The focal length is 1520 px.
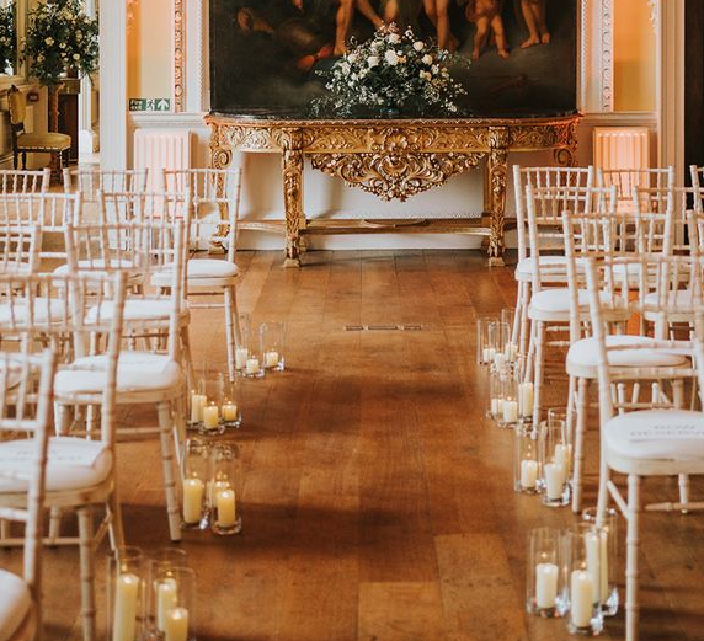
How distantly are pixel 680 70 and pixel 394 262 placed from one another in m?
2.91

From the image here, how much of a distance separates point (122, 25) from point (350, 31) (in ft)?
6.21

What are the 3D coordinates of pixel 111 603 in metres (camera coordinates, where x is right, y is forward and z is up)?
(-0.64, 4.06, -0.75)

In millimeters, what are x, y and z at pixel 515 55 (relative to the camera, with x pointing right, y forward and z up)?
(1345, 12496, 2183)

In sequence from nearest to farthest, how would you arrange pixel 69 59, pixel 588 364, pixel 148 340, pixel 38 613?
pixel 38 613
pixel 588 364
pixel 148 340
pixel 69 59

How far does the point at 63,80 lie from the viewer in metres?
20.7

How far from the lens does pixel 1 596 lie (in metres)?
3.02

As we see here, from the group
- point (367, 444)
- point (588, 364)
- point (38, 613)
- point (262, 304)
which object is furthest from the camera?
point (262, 304)

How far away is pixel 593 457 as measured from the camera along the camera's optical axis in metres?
6.05

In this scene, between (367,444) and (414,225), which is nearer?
(367,444)

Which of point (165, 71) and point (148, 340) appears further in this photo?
point (165, 71)

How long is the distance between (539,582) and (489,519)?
0.93 meters

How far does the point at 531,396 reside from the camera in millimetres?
6717

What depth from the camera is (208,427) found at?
6435mm

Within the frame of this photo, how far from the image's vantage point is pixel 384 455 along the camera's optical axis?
607 cm

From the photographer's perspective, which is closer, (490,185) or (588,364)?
(588,364)

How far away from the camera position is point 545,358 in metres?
8.00

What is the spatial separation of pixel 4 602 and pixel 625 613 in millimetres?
1919

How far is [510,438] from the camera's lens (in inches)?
250

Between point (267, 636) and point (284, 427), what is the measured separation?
96.4 inches

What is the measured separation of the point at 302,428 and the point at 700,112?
7.09 m

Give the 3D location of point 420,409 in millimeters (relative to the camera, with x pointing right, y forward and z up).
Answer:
(309, 6887, -401)

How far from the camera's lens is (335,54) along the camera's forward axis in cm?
1244
